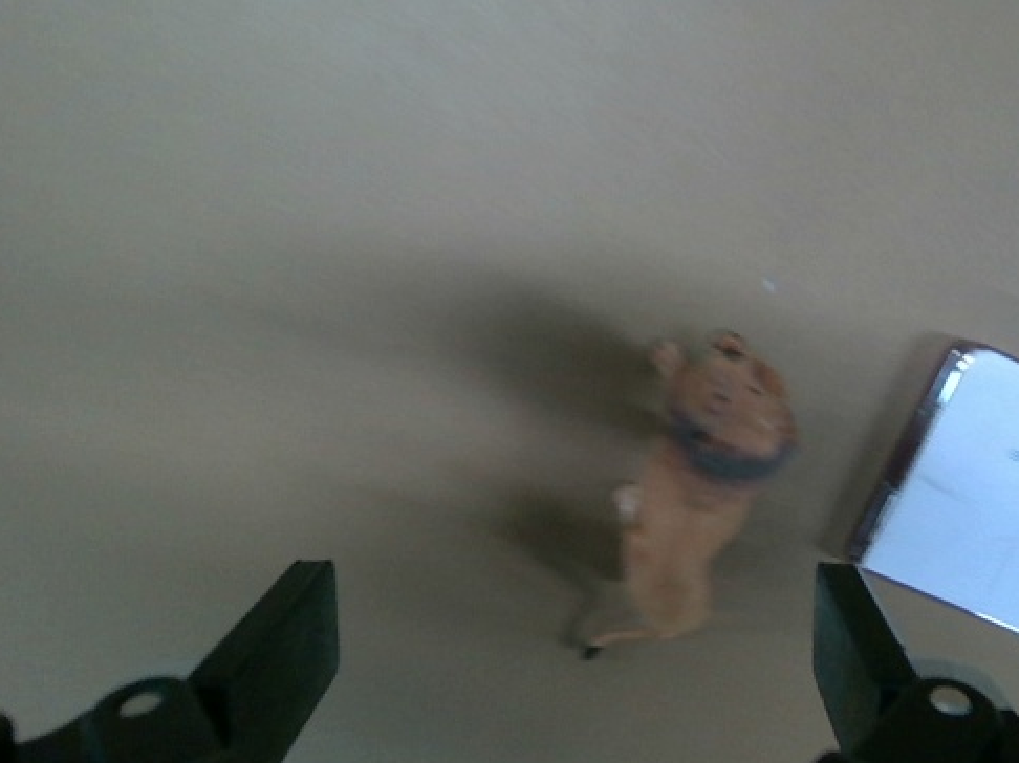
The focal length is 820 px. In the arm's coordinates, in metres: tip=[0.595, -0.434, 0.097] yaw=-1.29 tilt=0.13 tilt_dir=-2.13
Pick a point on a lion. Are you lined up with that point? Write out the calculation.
Lion: pixel (697, 497)
Going straight down, the gripper lands at: (571, 407)
Offset right in the picture ~ 0.033 m
Offset up in the picture ~ -0.006 m
Picture right, in the arm's axes = (cos(yaw), sin(yaw)) = (cos(-1.29), sin(-1.29)) = (0.277, -0.961)
Picture up, in the arm's axes = (-sin(yaw), cos(yaw)) = (0.961, 0.277)
Move = offset right * picture right + offset up * picture up = 0.033 * (0.277, -0.961) + (-0.006) * (0.961, 0.277) = (0.003, -0.033) m
New position = tip + move = (0.595, -0.434) + (0.003, -0.033) = (0.598, -0.467) m
Length of the move = sqrt(0.003**2 + (-0.033)**2) = 0.033 m
Lined up (within 0.02 m)? 0.033 >= 0.02, so no
